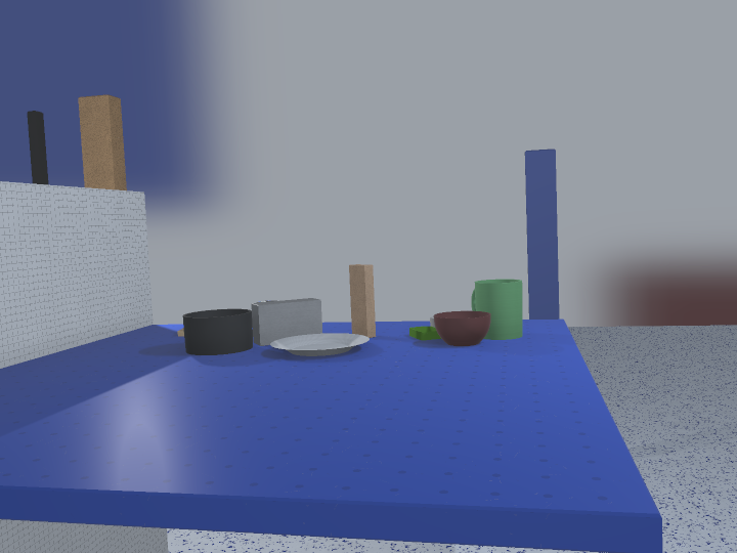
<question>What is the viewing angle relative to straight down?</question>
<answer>86°</answer>
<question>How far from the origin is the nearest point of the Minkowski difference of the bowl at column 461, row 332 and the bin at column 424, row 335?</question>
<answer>2.4 cm</answer>
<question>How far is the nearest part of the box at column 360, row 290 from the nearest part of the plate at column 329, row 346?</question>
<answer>4.9 cm</answer>
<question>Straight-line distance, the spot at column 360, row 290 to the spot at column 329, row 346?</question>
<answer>14.7 cm</answer>
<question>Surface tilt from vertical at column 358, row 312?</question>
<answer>0°</answer>
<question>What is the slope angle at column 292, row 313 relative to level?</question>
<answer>90°</answer>
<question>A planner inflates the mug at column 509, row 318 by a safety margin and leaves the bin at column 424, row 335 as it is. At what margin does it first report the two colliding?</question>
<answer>6.3 cm</answer>
